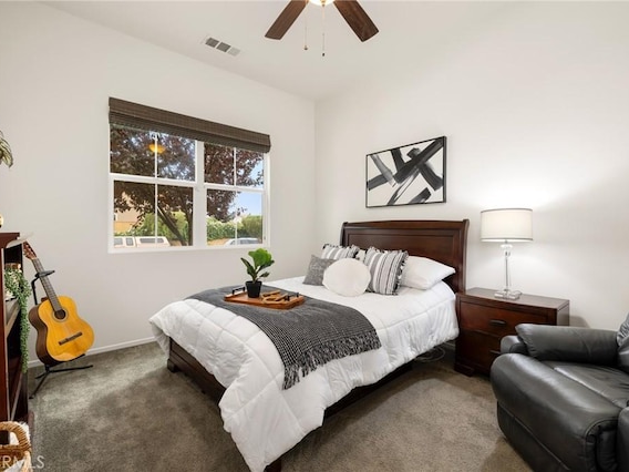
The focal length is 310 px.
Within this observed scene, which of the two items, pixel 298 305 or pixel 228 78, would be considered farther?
pixel 228 78

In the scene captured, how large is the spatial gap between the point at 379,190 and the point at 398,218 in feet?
1.38

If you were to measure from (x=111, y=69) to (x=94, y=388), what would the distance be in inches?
111

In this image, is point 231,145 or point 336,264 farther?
point 231,145

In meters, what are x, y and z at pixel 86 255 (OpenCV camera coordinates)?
(-2.10, 0.18, 2.73)

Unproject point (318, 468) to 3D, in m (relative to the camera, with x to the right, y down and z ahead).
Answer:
(0.02, 1.14, 1.51)

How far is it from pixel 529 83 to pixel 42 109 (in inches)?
162

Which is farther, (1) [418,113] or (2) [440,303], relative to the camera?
(1) [418,113]

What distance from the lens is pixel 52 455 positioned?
5.02 ft

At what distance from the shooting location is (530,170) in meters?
2.62

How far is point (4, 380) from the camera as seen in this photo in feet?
3.39

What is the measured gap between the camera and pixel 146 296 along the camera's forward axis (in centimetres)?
308

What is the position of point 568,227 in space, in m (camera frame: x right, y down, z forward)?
(1.95, -0.06, 2.44)

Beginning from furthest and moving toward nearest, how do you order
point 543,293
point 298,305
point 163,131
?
point 163,131
point 543,293
point 298,305

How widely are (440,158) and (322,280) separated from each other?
5.62ft

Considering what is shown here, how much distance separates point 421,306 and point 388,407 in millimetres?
767

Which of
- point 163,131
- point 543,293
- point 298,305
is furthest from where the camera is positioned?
point 163,131

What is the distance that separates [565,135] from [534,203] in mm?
543

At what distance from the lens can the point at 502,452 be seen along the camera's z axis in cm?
165

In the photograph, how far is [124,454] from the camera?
5.13 feet

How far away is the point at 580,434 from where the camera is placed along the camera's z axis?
47.1 inches

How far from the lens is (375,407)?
6.71 ft

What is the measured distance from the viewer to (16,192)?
2398 mm
